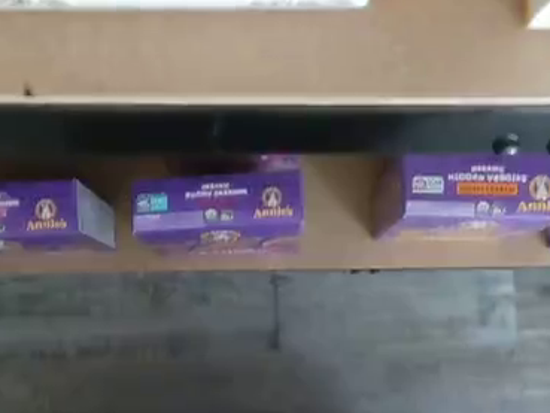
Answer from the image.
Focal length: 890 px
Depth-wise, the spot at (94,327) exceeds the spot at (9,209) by 0.267 m.
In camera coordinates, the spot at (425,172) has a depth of 0.732 m.
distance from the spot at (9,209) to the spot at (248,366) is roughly 0.361 m
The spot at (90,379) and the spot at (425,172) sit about 0.465 m from each other.
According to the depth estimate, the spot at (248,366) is 0.985 m from the camera.
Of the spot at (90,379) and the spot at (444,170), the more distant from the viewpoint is the spot at (90,379).
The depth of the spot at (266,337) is 0.990 m.
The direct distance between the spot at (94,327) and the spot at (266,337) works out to 0.189 m.
